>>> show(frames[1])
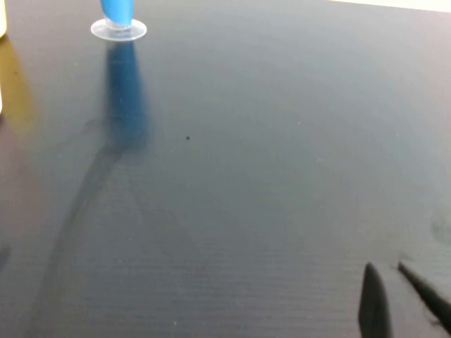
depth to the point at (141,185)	25.2 cm.
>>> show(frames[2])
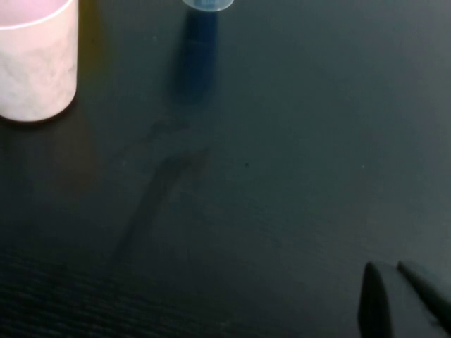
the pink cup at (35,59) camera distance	24.0 cm.
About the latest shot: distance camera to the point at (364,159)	32.4 cm.
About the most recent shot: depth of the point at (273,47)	38.0 cm.
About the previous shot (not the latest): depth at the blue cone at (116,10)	41.5 cm.
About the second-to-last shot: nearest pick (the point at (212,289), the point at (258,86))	The point at (212,289).
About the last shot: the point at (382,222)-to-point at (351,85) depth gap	7.4 cm.
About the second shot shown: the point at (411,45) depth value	41.9 cm.
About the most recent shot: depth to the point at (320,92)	35.7 cm.
